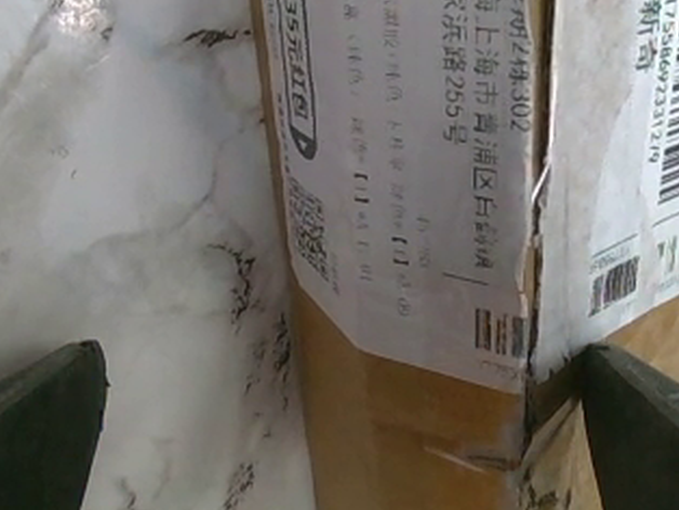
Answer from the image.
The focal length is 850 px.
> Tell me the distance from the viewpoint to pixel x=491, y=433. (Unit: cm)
~13.9 cm
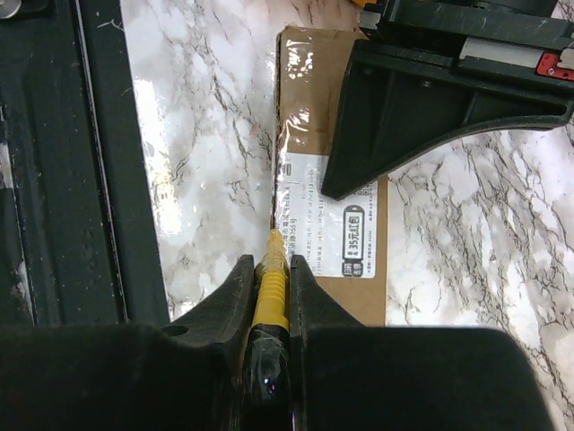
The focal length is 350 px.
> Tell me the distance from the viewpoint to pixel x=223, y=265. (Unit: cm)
~28.3 cm
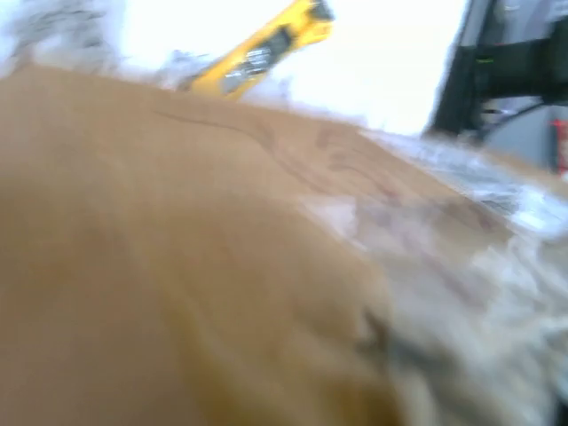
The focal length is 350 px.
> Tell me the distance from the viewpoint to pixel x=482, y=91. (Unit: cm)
~43.1 cm
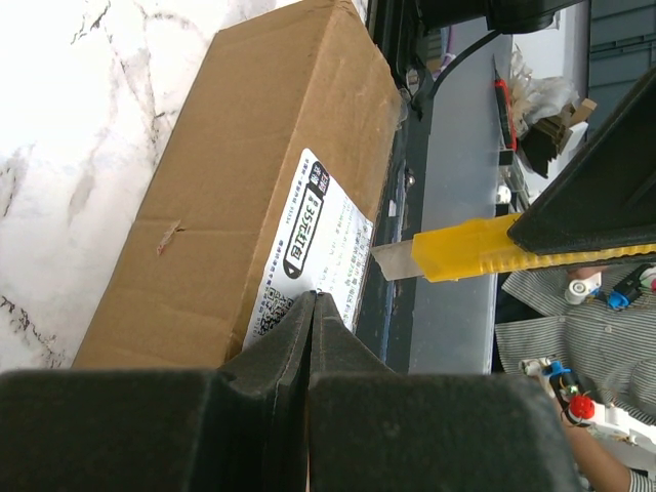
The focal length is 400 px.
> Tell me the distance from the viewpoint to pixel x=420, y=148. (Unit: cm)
~43.2 cm
